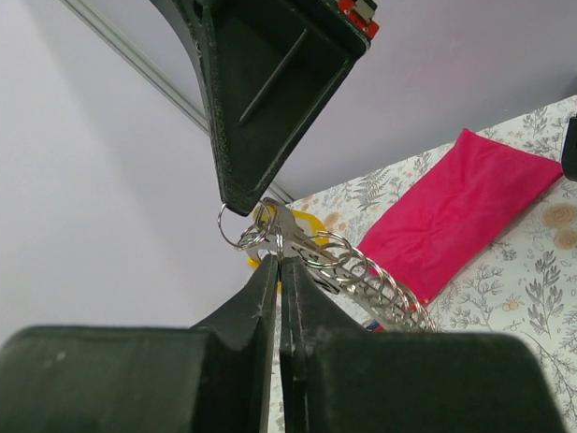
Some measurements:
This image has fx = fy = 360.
What's the distance to the spot at pixel <221, 255> from the camera position in cm? Digits only.
92.2
Please tell me whether the spot at pixel <525, 165> or the spot at pixel <96, 320> is farther from the camera.
spot at pixel <96, 320>
please estimate depth for the spot at pixel <127, 182>
In cm, please. Digits only.
80.0
What's the camera's distance to the spot at pixel <566, 29> in cm? Digits only.
55.0
